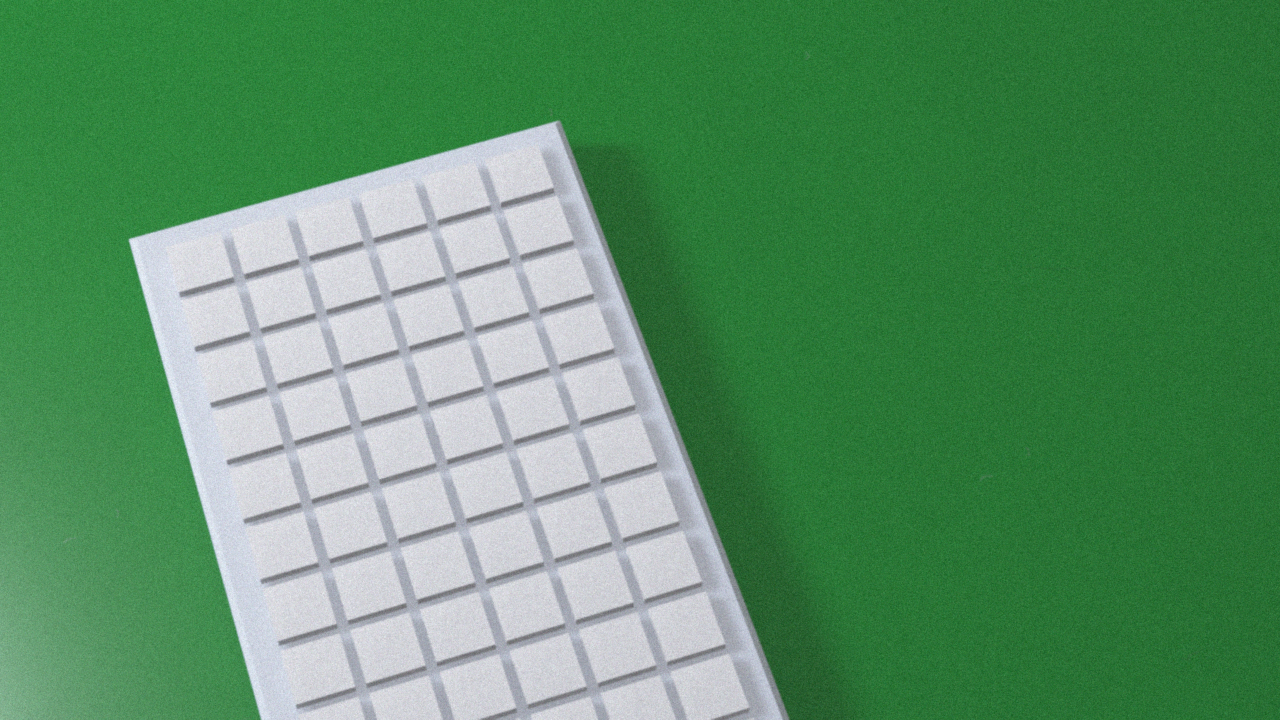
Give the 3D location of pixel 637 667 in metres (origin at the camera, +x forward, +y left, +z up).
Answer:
(0.716, 0.001, -0.080)

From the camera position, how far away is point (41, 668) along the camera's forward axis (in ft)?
2.420

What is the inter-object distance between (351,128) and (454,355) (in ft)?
0.322

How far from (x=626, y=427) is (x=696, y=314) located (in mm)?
53

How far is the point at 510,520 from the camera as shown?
2.424 feet

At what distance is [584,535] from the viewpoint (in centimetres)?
73.6

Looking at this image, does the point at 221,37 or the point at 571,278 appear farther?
the point at 221,37

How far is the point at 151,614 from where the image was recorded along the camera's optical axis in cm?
74.5

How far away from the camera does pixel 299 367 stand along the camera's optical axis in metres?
0.764

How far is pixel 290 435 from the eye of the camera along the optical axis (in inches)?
29.80

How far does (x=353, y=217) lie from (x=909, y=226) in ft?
0.530

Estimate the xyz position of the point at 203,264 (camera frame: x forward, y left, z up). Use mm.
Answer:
(782, 124, 27)

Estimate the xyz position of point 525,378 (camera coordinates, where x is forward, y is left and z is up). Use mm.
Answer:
(764, 32, -5)

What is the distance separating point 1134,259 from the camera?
798 mm

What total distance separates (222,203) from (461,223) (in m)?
0.077

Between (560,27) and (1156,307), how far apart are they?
201 millimetres

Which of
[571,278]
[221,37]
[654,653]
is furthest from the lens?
[221,37]

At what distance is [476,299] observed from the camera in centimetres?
77.5

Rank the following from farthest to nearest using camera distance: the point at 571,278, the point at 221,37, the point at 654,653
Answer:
the point at 221,37, the point at 571,278, the point at 654,653

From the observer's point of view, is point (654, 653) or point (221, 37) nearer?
point (654, 653)

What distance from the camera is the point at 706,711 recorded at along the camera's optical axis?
709 mm

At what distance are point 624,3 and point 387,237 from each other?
0.118m

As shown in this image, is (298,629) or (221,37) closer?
(298,629)
